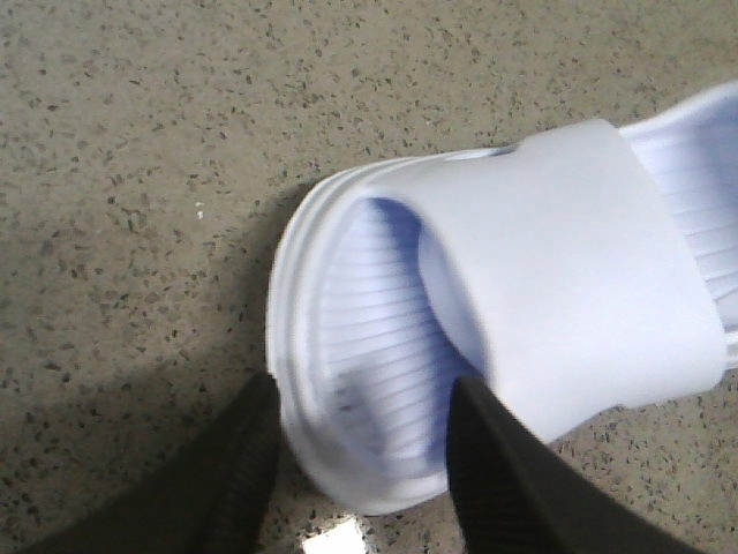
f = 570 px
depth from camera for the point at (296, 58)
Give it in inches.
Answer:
8.2in.
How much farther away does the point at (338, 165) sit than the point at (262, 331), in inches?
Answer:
1.2in.
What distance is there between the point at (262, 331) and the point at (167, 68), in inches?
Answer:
3.5in.
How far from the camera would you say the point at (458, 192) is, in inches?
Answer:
6.2in.
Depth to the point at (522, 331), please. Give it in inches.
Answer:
5.8in.
